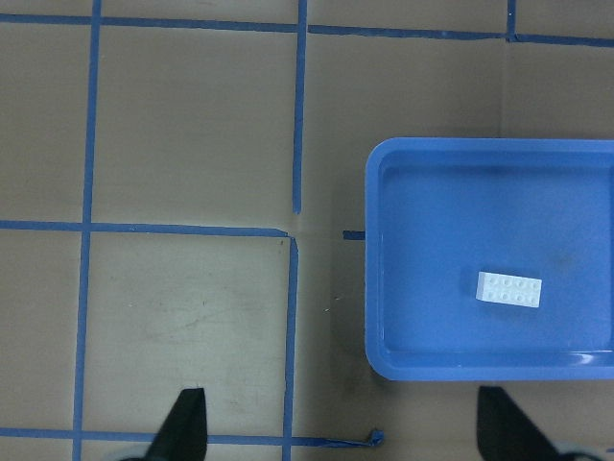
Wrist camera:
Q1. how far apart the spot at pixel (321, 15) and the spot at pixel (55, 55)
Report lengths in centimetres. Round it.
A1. approximately 32 centimetres

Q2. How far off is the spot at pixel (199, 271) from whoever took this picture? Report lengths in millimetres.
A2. approximately 523 millimetres

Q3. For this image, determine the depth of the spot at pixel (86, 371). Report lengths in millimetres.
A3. approximately 519 millimetres

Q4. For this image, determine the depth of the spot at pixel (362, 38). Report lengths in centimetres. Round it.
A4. approximately 53 centimetres

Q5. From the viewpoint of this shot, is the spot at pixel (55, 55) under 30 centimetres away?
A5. no

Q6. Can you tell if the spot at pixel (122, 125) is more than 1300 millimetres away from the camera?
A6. no

